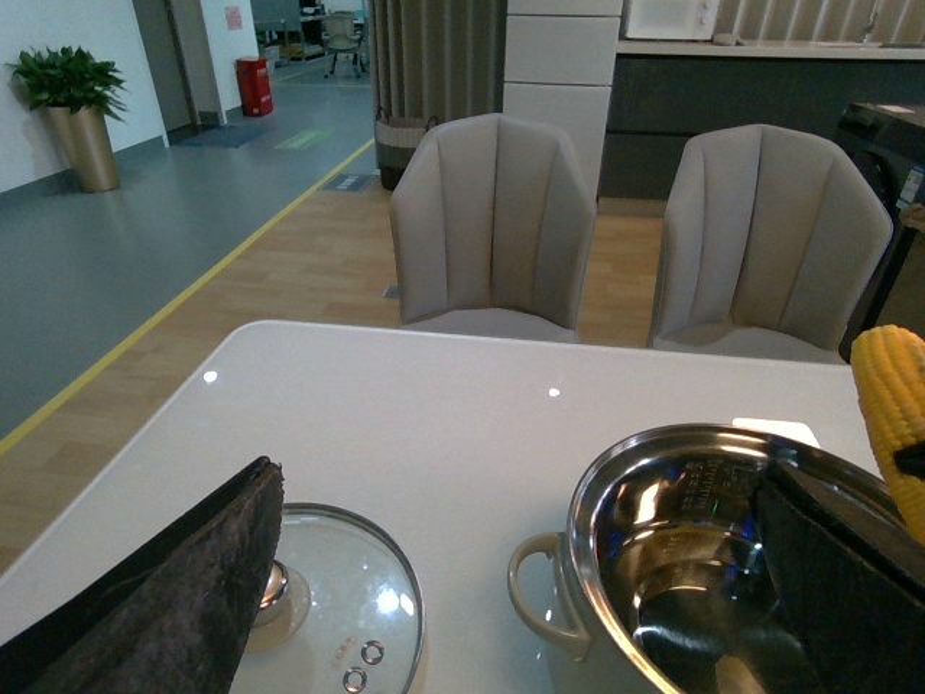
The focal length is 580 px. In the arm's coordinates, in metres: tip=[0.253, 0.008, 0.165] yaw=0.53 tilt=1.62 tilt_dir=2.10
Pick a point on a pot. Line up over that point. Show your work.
Pot: at (607, 490)
Spot straight below the gripper: below the picture
Offset right in the picture ≈ 0.097 m
Offset up in the picture ≈ 0.229 m
Picture right, in the arm's axes = (cos(yaw), sin(yaw)) = (cos(0.53), sin(0.53)) = (0.863, 0.506)
Picture up, in the arm's axes = (-sin(yaw), cos(yaw)) = (-0.506, 0.863)
Move = offset right × picture right + offset up × picture up = 0.097 × (0.863, 0.506) + 0.229 × (-0.506, 0.863) = (-0.032, 0.247) m
Target = tip + move = (0.253, 0.008) + (-0.032, 0.247) = (0.221, 0.255) m
Distance to move = √((-0.032)² + 0.247²) = 0.249 m
Lined up to begin with (within 0.02 m)? 0.249 ≥ 0.02, so no
